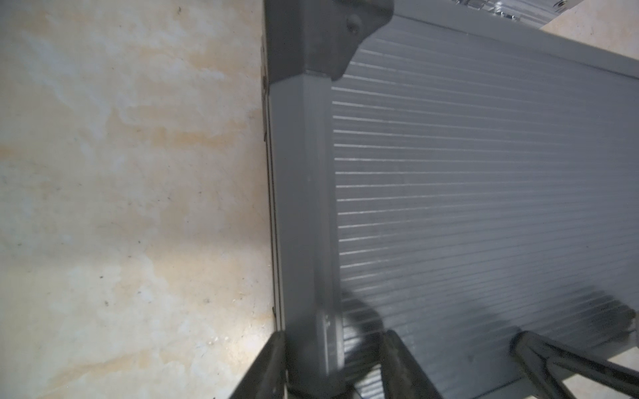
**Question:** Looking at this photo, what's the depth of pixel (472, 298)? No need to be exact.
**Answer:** 0.11 meters

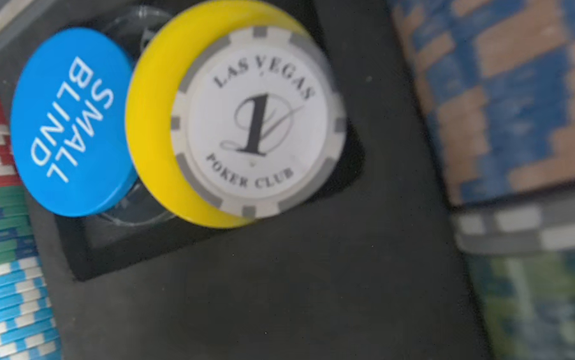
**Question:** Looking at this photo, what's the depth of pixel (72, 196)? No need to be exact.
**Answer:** 0.11 meters

